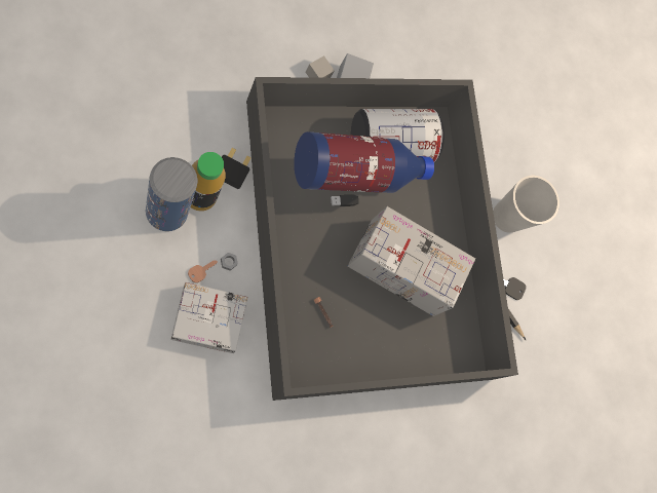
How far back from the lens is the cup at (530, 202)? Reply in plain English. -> Measured from the camera, the cup at (530, 202) is 1.132 m away.
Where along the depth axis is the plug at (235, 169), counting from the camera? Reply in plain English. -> The plug at (235, 169) is at a depth of 1.050 m.
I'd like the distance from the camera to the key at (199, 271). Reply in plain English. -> From where the picture was taken, the key at (199, 271) is about 1.018 m away.
